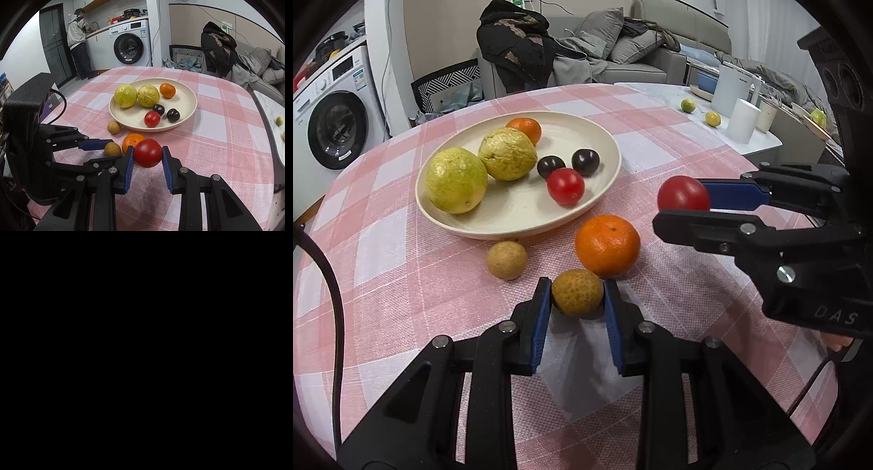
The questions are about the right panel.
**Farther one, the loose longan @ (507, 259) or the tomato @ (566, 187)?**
tomato

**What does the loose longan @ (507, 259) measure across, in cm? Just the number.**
2.6

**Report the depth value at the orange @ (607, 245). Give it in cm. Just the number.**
12.3

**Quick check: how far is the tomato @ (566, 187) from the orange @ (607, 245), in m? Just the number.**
0.060

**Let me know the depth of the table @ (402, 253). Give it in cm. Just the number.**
14.6

